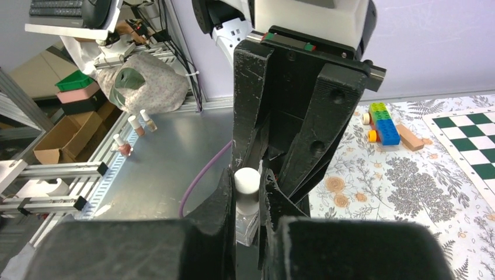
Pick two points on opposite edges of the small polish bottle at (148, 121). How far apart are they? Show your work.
True span ≈ 7.1 cm
Edge pixels: (141, 110), (155, 131)
Span in pixels = √((155 - 141)² + (131 - 110)²) = 25 px
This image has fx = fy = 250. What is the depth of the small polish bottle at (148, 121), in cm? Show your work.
Depth = focal length × true span / span in pixels = 250 × 7.1 / 25 = 71.0 cm
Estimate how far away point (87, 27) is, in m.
0.554
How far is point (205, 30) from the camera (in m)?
0.452
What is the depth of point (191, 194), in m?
0.566
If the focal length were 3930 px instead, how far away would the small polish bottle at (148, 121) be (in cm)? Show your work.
Depth = focal length × true span / span in pixels = 3930 × 7.1 / 25 = 1116.1 cm
